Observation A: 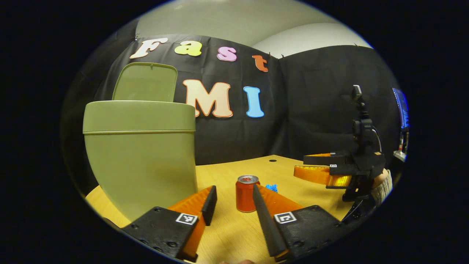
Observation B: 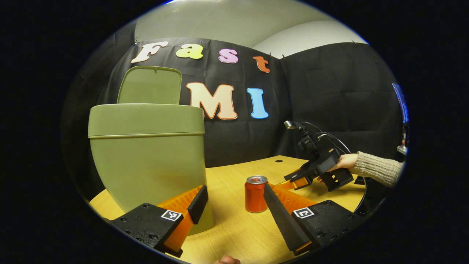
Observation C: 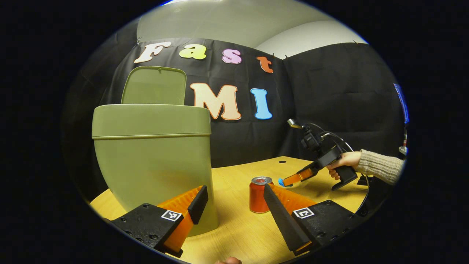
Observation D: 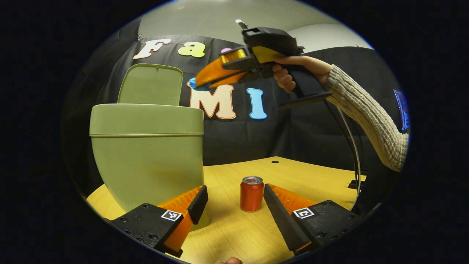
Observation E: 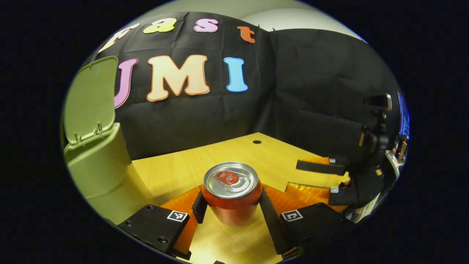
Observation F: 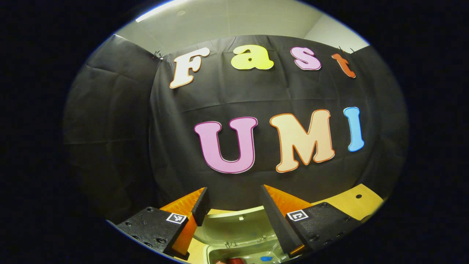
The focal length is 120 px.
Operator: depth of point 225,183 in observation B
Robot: 445 millimeters
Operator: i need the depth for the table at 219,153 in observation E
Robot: 613 millimeters
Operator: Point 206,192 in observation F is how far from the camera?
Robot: 136 millimeters
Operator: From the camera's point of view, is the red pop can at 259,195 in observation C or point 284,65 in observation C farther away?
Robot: point 284,65 in observation C
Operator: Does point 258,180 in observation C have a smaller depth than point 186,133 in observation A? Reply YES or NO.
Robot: NO
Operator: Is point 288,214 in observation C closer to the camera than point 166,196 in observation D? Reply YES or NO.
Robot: YES
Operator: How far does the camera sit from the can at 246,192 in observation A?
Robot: 219 millimeters
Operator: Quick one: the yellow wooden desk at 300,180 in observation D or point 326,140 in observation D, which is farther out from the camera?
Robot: point 326,140 in observation D
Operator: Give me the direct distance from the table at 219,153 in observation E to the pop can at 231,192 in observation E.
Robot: 540 millimeters
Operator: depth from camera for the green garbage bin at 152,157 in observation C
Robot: 114 millimeters
